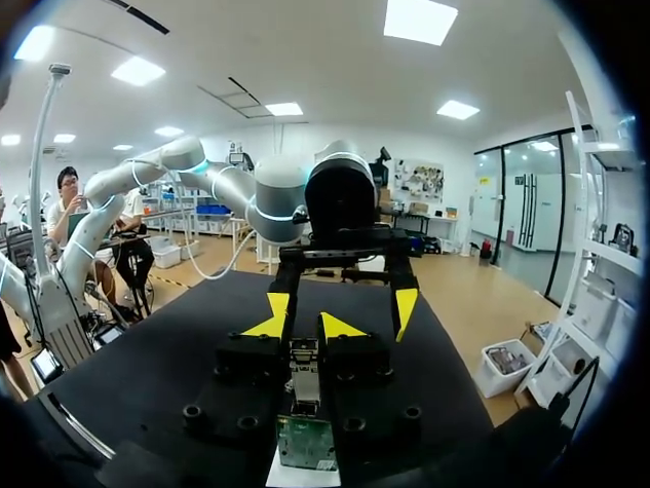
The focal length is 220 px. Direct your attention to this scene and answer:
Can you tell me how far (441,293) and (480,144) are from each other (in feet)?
11.210

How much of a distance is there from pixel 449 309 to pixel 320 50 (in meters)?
2.917

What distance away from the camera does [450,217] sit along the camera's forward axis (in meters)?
3.819

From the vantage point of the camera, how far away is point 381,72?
1923 millimetres

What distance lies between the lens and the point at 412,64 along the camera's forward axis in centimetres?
162.5

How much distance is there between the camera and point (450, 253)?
3761 mm

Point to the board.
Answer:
[307, 441]

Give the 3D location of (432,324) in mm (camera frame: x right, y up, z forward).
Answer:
(262, -194, 453)

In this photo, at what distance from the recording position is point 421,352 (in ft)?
1.171

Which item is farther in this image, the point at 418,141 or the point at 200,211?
the point at 200,211

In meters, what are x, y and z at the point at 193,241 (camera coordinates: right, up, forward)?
(-2.111, 0.017, 3.037)

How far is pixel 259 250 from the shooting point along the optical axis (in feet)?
9.512

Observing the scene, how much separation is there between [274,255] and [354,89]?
8.520 ft

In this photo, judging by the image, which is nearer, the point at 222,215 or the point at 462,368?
the point at 462,368

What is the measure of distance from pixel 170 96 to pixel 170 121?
3.751 feet

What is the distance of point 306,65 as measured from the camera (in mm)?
1857

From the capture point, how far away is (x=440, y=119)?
9.717 ft

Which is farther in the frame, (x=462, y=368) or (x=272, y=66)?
(x=272, y=66)
